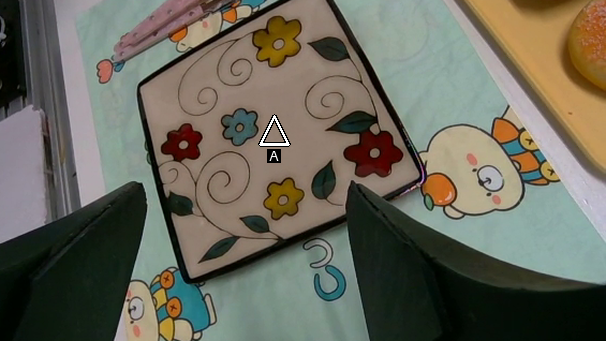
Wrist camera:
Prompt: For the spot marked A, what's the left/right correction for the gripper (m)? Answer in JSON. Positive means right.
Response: {"right_m": 0.015}

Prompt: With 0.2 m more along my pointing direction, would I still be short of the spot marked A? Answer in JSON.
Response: {"answer": false}

